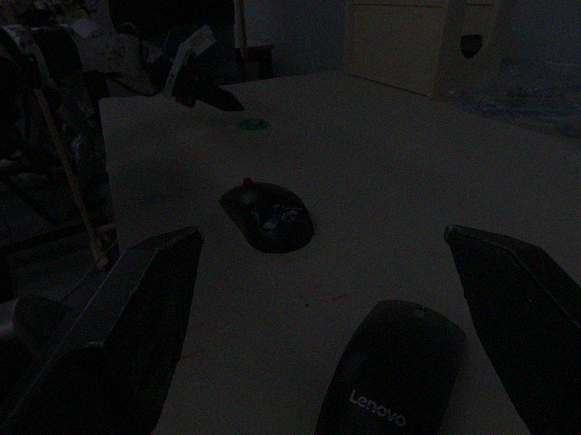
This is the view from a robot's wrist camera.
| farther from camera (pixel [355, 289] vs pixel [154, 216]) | Pixel [154, 216]. |
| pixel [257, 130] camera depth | 55 cm. |
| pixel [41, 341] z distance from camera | 36 cm. |
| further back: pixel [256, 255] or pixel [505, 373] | Pixel [256, 255]. |
